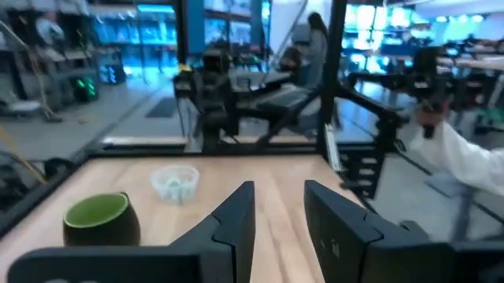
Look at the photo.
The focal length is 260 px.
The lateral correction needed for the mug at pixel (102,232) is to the left.
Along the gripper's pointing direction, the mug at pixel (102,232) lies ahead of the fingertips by 19.2 centimetres.
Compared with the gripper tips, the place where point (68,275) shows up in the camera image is lower.
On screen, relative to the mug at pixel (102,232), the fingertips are higher.
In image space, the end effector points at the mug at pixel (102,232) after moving down.
